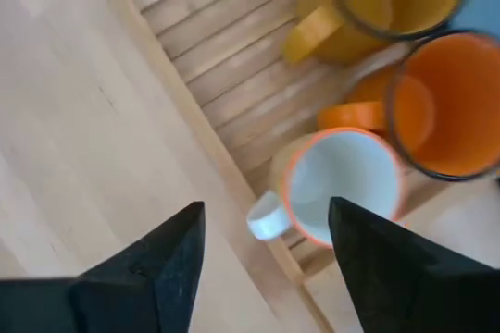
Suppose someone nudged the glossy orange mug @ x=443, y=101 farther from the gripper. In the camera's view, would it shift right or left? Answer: Right
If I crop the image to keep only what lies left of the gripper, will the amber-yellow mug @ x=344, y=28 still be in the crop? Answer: No
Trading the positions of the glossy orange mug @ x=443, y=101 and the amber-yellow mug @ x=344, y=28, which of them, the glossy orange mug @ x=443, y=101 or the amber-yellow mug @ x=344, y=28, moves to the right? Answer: The amber-yellow mug
